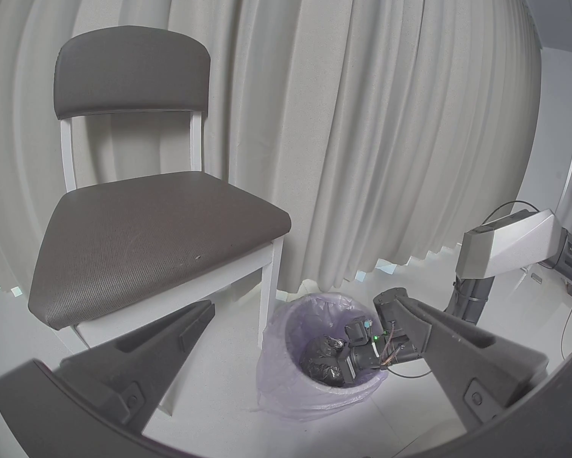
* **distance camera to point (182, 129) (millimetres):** 485
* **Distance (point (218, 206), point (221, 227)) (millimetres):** 71
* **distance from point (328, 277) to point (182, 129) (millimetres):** 689
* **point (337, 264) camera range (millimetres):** 699
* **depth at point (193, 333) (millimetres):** 81
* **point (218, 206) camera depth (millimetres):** 321
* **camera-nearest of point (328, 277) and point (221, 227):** point (221, 227)
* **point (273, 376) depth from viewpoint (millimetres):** 306
